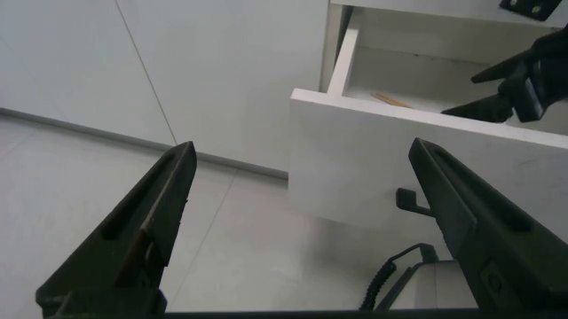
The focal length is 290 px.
Query: Depth check: which is nearer the camera, the surface at <25, 237> or the surface at <158, 68>?
A) the surface at <158, 68>
B) the surface at <25, 237>
Result: A)
Query: What's the camera's distance to the surface at <406, 231>?
A) 39.3 centimetres
B) 61.4 centimetres
C) 25.2 centimetres
Result: A)
Query: what's the gap in depth from the surface at <550, 177> to the surface at <189, 123>
A) 20.4 centimetres
B) 90.4 centimetres
C) 42.9 centimetres
Result: C)
Query: need distance the surface at <550, 177> to the surface at <25, 237>
A) 62.7 centimetres
B) 103.9 centimetres
Result: B)
Query: Please tell me the depth of the surface at <331, 260> as seen from the camera.
A) 70.3 centimetres
B) 211.5 centimetres
C) 122.0 centimetres
Result: A)
Query: How far is the surface at <357, 71> from me, looking through this camera?
A) 218.8 centimetres
B) 60.7 centimetres
C) 115.2 centimetres
Result: B)
